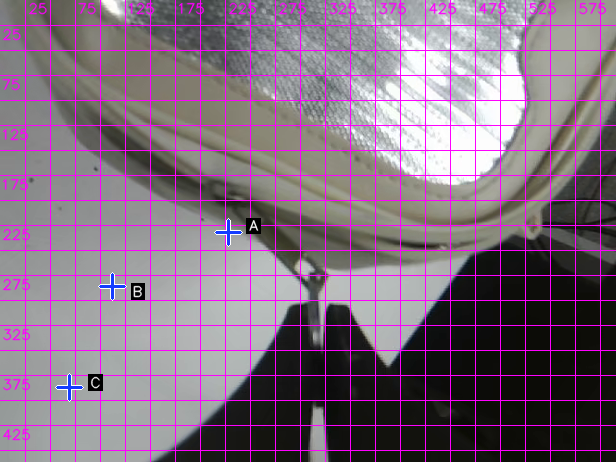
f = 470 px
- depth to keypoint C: 24.6 cm
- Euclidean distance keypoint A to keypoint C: 11.2 cm
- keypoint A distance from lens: 26.2 cm
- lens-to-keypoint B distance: 24.8 cm
